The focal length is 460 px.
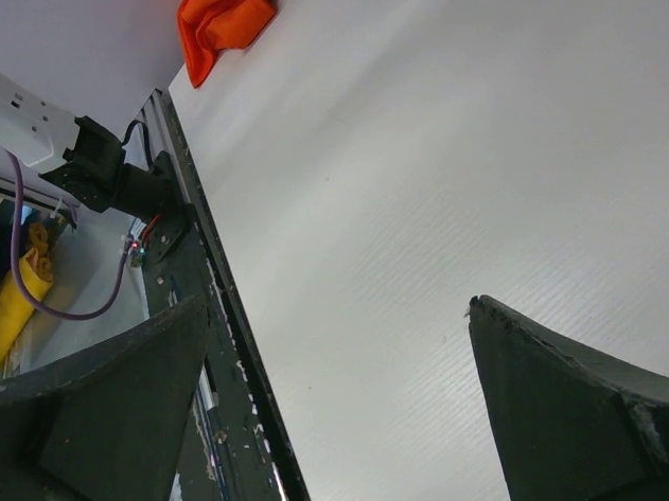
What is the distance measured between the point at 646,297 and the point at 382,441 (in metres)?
0.176

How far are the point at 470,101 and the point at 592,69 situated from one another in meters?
0.083

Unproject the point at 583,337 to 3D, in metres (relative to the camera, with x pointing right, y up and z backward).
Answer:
(0.131, -0.045, -0.236)

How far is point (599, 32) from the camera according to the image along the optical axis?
0.288m

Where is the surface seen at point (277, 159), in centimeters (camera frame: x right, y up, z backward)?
(-6.1, 9.7, -49.1)

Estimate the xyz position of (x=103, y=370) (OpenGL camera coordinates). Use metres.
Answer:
(-0.043, -0.023, -0.086)

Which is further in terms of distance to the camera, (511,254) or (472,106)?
(472,106)

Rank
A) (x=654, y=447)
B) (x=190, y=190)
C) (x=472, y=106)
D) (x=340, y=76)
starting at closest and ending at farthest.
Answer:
(x=654, y=447), (x=472, y=106), (x=340, y=76), (x=190, y=190)

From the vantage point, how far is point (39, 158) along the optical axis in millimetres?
501

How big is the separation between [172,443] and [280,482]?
10.11 inches

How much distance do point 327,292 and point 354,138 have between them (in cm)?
14.4

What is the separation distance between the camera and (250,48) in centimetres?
62.4

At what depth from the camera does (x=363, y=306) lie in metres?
0.344

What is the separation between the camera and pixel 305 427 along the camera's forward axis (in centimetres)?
34.4

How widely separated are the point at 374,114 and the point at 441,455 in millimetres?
281

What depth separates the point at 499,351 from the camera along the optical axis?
120 millimetres

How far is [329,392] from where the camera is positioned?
1.114 ft

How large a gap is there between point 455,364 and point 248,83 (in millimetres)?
463

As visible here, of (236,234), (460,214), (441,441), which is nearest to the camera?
(441,441)

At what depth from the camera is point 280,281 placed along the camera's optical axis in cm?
42.0

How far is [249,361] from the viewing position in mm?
421

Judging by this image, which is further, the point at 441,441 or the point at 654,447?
the point at 441,441
